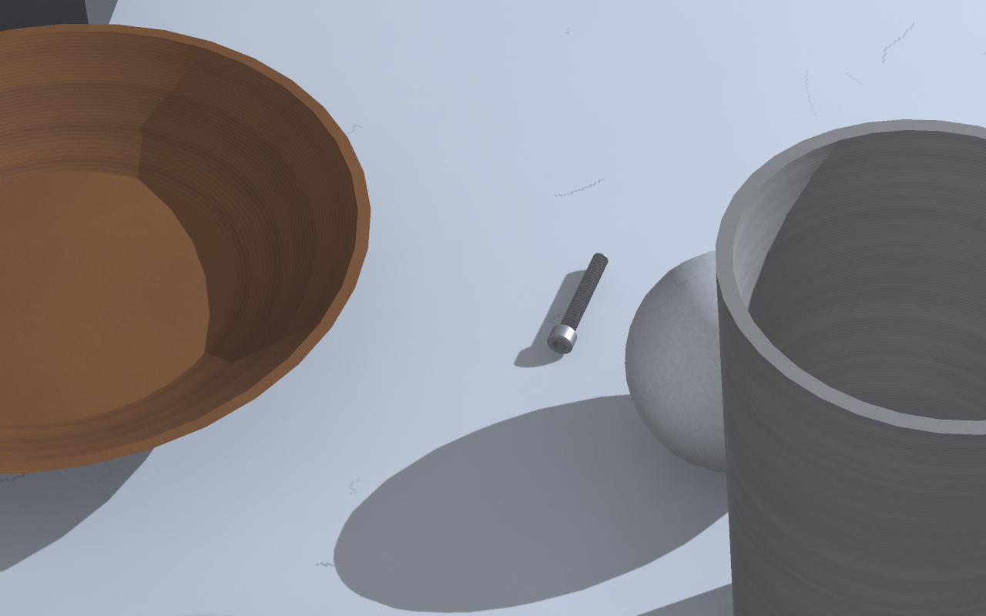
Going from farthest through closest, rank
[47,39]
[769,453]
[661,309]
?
[47,39] → [661,309] → [769,453]

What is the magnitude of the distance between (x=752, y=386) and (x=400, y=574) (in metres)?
0.126

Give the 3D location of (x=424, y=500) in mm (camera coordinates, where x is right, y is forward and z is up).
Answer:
(-15, 504, -42)

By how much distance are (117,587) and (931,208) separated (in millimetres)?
188

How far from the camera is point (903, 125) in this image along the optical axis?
421mm

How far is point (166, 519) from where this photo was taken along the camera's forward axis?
500 millimetres

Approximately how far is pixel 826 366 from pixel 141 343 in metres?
0.166

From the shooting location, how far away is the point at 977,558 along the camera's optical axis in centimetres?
39.8

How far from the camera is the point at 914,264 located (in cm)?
44.0

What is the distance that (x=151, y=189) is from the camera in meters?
0.569

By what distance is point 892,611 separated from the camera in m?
0.412

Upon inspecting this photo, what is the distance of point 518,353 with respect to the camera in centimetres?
53.5

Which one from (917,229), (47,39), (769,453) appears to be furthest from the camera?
(47,39)

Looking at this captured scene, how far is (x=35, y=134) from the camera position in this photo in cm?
57.5

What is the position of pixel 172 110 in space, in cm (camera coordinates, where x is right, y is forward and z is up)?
(-8.0, 57.4, 4.9)

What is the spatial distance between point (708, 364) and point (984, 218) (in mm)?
73

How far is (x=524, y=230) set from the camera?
1.850 feet

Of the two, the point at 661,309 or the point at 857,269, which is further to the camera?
the point at 661,309

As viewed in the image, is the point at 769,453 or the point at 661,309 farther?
the point at 661,309

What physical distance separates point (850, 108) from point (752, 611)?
0.635 feet

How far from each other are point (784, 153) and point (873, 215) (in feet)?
0.088

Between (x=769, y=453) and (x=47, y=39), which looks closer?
(x=769, y=453)

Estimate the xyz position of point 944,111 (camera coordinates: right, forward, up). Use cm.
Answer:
(11.7, 59.5, 5.1)
